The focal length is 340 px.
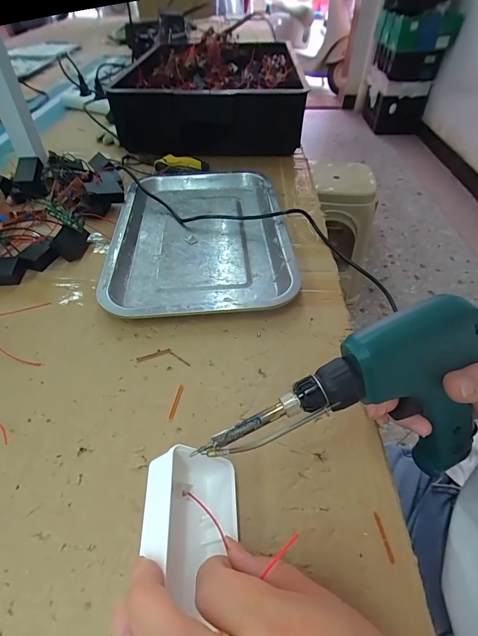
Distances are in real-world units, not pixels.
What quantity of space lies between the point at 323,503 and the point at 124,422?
15.9 centimetres

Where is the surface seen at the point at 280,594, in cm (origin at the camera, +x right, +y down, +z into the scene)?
(1.8, 12.0, 14.7)

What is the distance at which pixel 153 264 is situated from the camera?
406 millimetres

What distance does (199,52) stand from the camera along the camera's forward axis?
0.818m

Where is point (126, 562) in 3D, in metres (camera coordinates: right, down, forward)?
(-0.069, 0.150, 0.208)

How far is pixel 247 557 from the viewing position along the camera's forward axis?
18.1cm

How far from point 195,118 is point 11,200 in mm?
321

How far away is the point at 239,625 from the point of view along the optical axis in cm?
13.7

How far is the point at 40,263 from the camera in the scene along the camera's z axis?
1.312ft

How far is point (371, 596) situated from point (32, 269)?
17.31 inches

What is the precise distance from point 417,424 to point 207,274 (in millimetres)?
254

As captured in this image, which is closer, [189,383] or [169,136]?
[189,383]

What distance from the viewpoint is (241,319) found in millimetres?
344

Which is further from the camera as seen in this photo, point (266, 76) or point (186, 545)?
point (266, 76)

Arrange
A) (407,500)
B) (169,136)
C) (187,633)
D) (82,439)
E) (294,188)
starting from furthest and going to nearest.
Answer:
1. (169,136)
2. (294,188)
3. (407,500)
4. (82,439)
5. (187,633)

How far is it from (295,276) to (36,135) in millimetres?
460

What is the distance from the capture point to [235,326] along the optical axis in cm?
33.9

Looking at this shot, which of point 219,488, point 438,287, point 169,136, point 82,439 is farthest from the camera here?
point 438,287

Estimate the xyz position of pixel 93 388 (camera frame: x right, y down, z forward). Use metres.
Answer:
(-0.125, 0.061, 0.292)

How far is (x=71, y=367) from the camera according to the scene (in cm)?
30.9

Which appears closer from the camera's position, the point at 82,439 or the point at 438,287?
the point at 82,439

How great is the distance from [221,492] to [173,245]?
29.7 centimetres

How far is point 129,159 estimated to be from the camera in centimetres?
63.1
